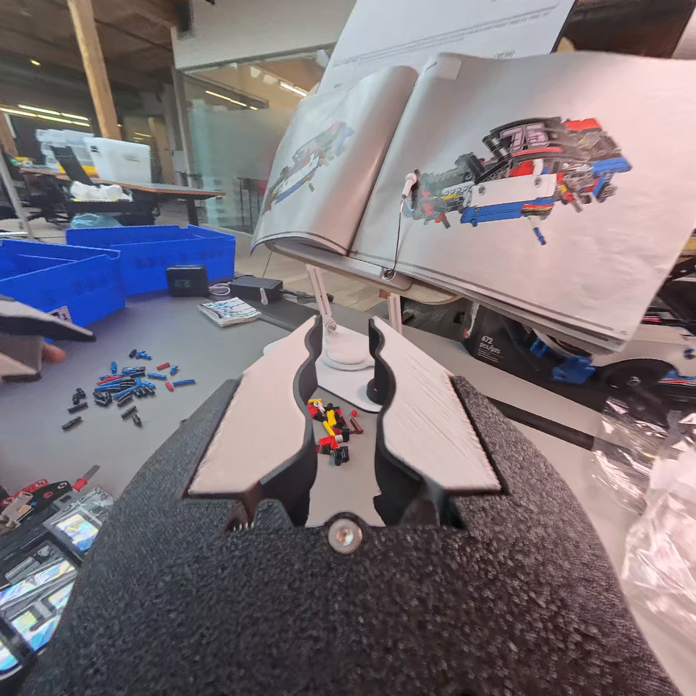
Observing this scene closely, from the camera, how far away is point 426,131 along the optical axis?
0.895 feet

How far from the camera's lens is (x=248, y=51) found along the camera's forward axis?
407.3cm

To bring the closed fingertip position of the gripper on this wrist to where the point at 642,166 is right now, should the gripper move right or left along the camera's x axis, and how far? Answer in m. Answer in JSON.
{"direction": "right", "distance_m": 0.213}

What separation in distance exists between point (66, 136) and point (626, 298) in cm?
606.3

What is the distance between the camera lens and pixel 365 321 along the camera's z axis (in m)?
0.591

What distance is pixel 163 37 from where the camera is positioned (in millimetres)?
4774

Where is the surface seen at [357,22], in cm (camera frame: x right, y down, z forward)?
(1.2, -40.7, 36.5)

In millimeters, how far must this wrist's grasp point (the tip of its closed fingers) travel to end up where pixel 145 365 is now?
366

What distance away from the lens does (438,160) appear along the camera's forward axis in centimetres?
26.8

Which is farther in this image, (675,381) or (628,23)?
(628,23)

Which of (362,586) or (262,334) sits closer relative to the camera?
(362,586)

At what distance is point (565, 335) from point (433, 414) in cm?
22.1

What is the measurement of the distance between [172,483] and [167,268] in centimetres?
65.6

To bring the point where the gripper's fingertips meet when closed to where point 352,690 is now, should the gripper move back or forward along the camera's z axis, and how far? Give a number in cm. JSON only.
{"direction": "back", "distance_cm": 11.6}

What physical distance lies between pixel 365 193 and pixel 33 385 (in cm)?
43.8

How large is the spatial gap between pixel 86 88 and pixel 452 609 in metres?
8.051

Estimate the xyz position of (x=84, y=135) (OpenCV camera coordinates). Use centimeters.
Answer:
(-343.2, -277.5, 380.5)

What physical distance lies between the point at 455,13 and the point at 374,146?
15.7cm

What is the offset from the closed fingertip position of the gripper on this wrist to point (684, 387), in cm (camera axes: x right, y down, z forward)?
(37.0, 5.8, 16.9)

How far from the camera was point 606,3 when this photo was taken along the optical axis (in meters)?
2.695

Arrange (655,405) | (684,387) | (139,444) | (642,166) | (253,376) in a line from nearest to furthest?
(253,376), (642,166), (139,444), (684,387), (655,405)

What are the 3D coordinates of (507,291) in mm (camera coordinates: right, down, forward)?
(132, -47, 242)

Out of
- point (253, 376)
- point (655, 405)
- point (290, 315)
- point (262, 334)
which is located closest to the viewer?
point (253, 376)

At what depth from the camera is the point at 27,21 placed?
4431mm

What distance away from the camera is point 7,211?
2.895 metres

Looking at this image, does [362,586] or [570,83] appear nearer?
[362,586]

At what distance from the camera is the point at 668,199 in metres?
0.207
